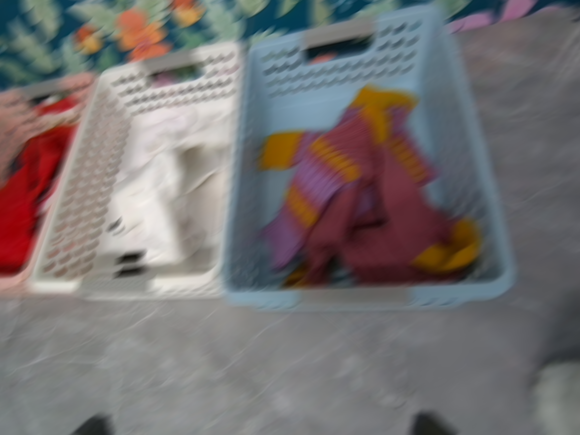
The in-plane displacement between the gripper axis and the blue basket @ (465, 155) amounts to 0.182m to the right and 0.042m up.
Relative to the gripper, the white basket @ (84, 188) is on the left.
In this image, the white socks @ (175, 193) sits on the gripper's left.
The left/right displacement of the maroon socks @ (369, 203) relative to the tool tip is 0.118m to the right.
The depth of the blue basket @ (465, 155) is 0.267m.
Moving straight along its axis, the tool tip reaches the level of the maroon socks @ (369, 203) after 0.246m.
